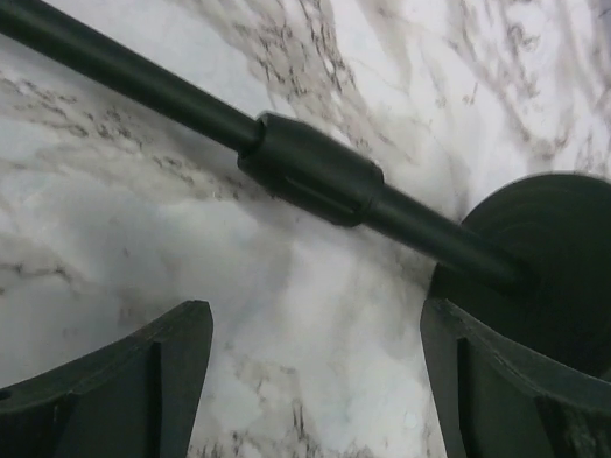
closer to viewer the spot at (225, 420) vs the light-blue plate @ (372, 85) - not in the image
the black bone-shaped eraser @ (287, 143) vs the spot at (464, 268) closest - can't see any black bone-shaped eraser
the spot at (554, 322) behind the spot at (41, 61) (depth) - 1.7 inches
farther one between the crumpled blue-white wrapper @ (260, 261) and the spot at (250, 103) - not visible
